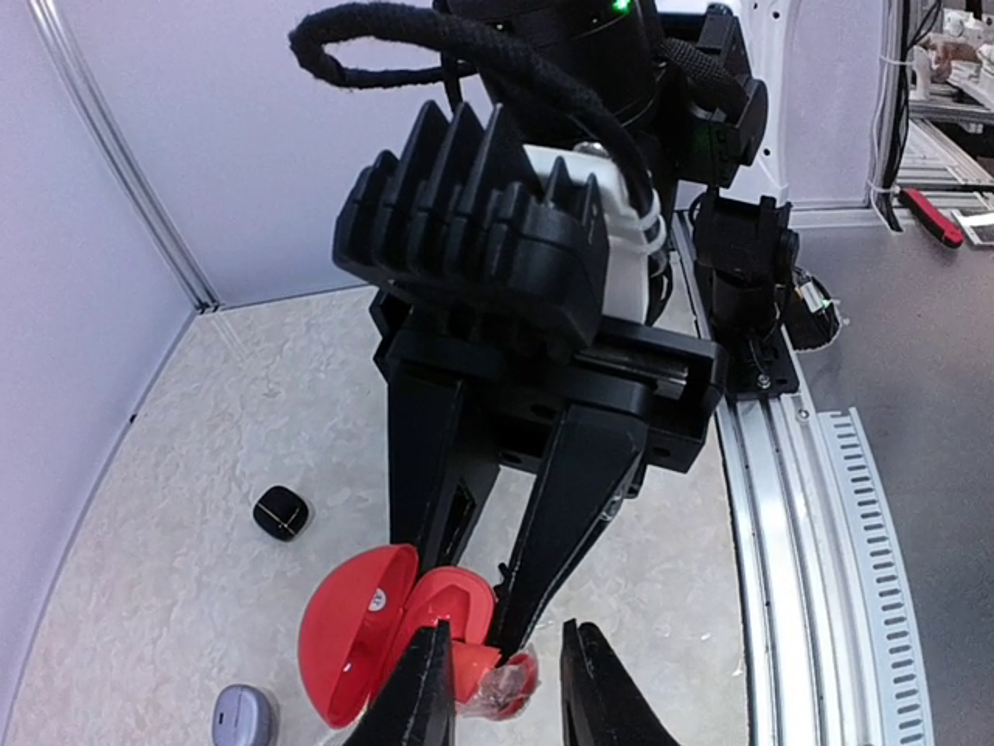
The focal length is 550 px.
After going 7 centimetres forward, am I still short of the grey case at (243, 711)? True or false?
true
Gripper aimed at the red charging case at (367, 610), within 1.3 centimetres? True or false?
false
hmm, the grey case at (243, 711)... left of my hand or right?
Easy: left.
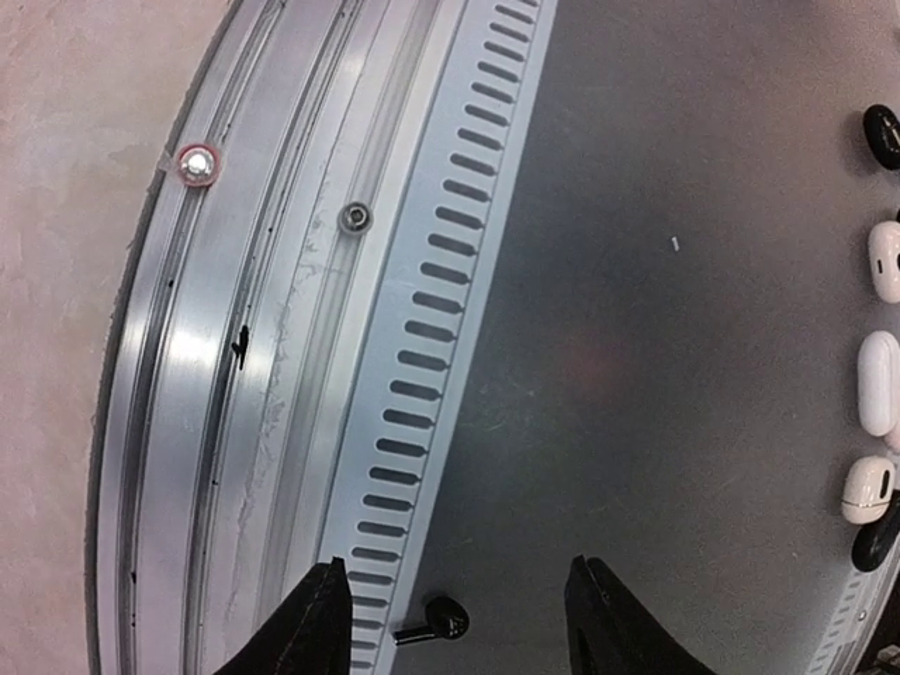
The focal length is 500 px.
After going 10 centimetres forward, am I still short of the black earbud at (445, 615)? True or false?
false
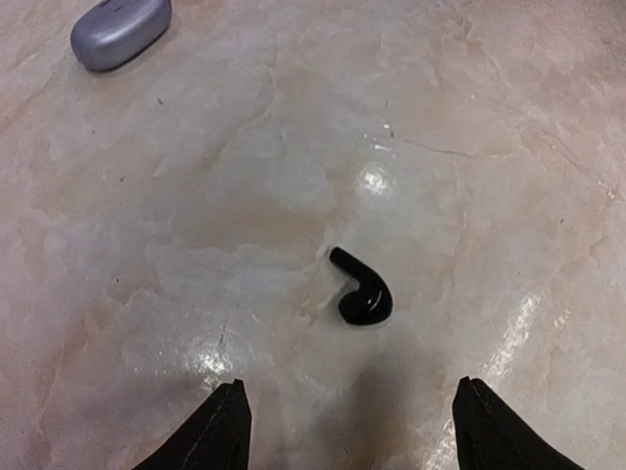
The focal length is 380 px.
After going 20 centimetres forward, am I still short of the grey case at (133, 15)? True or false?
false
